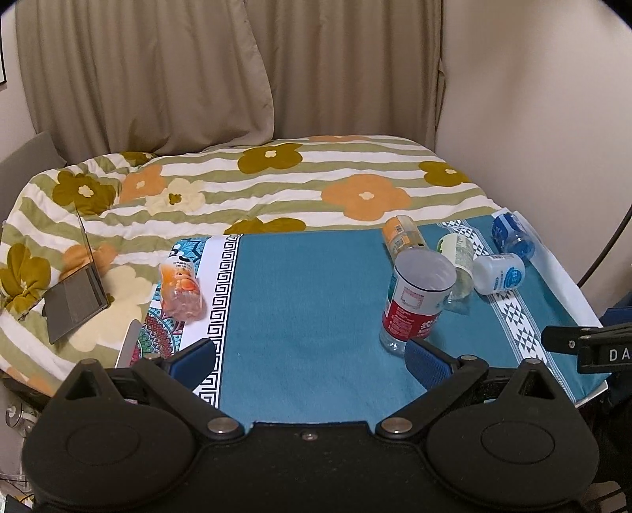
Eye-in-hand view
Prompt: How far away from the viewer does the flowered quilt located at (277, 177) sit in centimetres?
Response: About 100 centimeters from the camera.

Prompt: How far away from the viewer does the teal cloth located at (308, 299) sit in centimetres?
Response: About 40 centimeters from the camera.

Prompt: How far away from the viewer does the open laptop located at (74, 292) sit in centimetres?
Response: About 65 centimeters from the camera.

